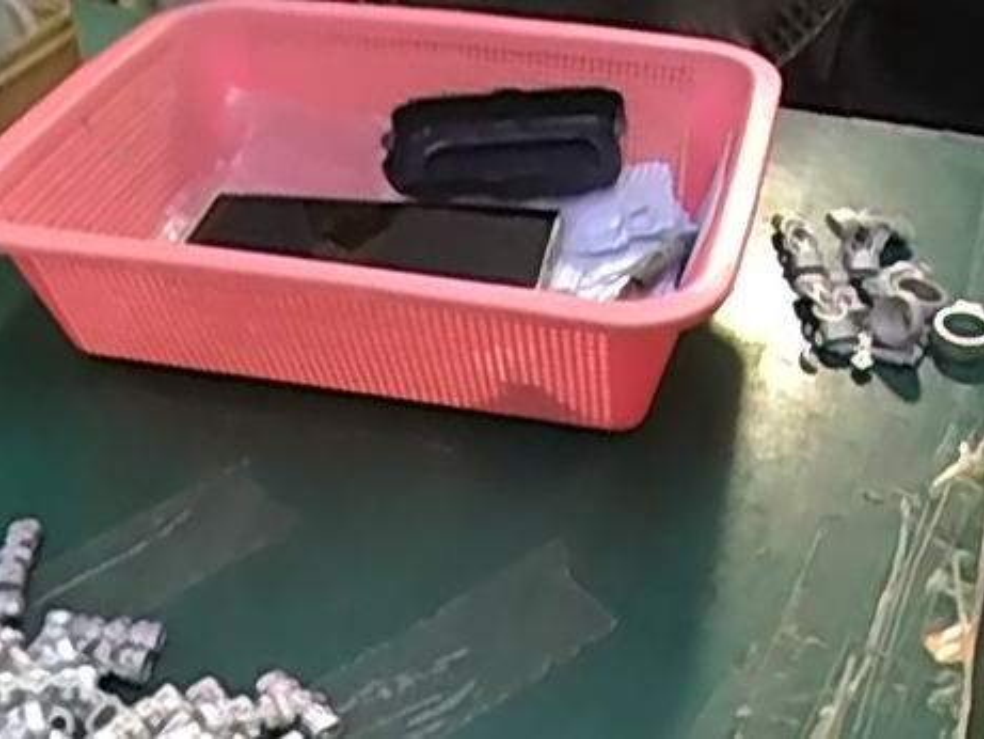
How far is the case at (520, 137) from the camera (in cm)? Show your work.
Edge pixels: (385, 151), (622, 142)
Actual size ≈ 11.1 cm
Apparent size = √((622 − 385)² + (151 − 142)²) = 237 px
Focal length ≈ 1260 px
Depth = focal length × actual size / apparent size = 1260 × 11.1 / 237 = 59.0 cm
